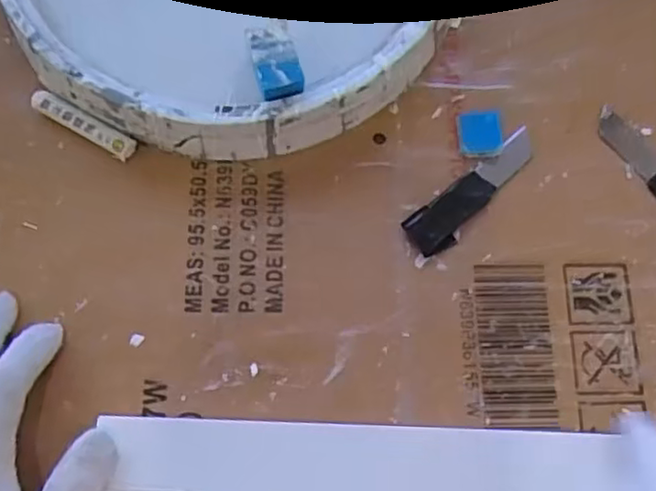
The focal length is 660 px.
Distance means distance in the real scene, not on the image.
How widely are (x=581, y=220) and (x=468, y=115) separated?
0.091 meters

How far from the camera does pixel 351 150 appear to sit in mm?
401

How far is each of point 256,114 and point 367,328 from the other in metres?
0.135

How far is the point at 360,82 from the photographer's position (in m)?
0.372

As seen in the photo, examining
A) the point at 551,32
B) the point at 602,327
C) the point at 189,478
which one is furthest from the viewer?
the point at 551,32

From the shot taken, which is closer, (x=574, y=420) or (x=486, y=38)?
(x=574, y=420)

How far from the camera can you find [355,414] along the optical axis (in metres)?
0.366

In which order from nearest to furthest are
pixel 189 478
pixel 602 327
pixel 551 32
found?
pixel 189 478 < pixel 602 327 < pixel 551 32

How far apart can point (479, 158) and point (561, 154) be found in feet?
0.165

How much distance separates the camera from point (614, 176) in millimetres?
400

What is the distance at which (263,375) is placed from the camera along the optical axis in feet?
1.215

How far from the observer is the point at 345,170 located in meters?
0.397

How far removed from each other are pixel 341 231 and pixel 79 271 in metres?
0.153

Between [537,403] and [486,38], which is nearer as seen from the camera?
[537,403]

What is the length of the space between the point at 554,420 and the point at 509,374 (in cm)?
3.4

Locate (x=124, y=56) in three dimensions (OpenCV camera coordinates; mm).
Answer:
(-118, -110, 384)

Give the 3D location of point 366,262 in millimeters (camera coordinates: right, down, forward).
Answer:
(22, 10, 385)

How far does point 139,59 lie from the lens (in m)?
0.386

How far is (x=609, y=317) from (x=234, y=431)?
0.222 m

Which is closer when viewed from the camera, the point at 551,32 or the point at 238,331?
the point at 238,331

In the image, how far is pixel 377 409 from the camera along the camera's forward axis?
0.368 m

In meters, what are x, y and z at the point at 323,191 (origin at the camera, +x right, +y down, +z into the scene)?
(-0.002, -0.032, 0.394)

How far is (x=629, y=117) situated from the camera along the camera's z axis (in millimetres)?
408
